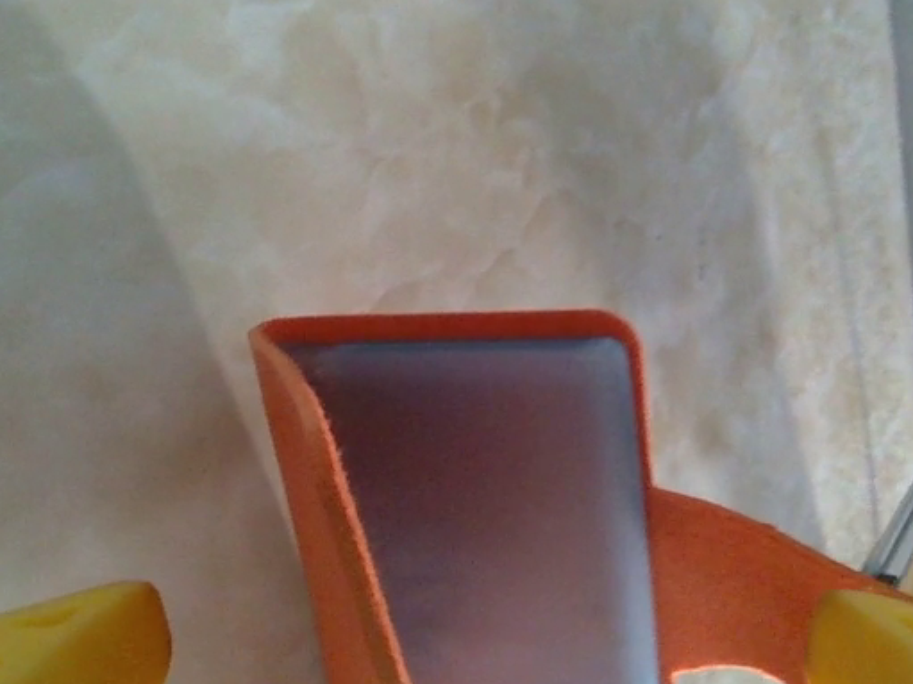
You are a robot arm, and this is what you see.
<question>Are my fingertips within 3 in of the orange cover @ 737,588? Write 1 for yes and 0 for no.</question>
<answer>1</answer>
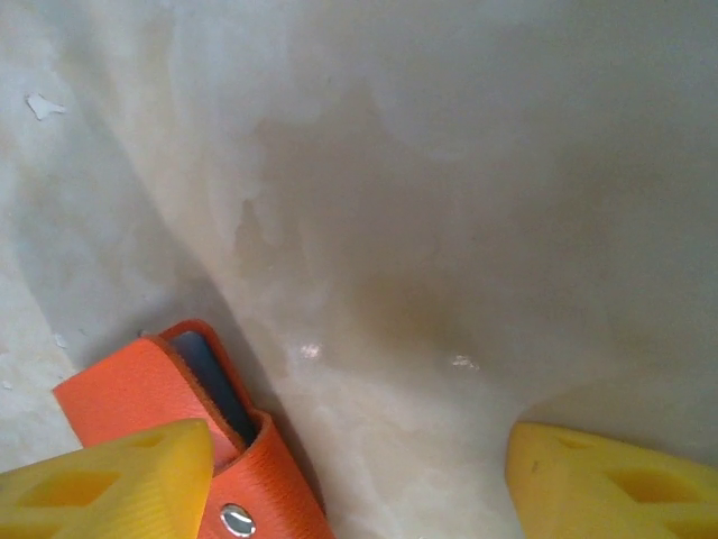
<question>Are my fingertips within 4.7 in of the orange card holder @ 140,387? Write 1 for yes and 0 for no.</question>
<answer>1</answer>
